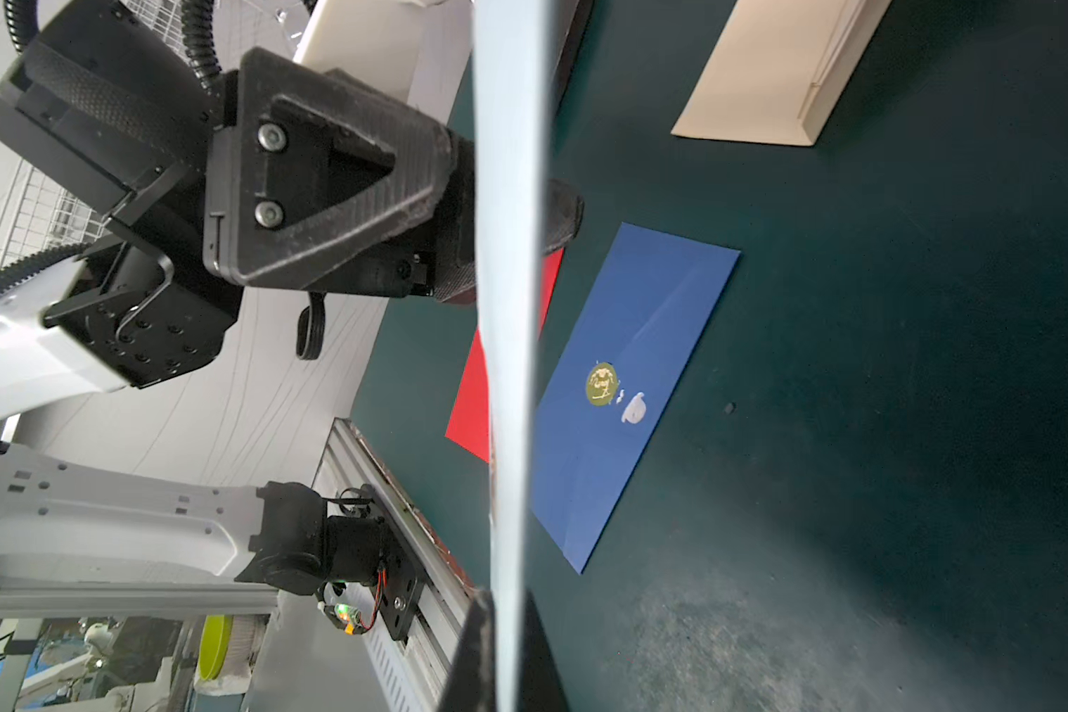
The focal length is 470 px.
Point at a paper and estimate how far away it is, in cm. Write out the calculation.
Location: (659, 283)
Endpoints: (544, 527), (681, 238)
Size in pixels = sqrt((681 - 544)**2 + (527 - 238)**2) = 320 px
Real size ~ 21.3 cm
Depth = focal length * real size / size in pixels = 470 * 21.3 / 320 = 31.3 cm
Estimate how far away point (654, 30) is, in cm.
40.8
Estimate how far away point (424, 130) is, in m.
0.13
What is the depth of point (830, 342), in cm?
23.4
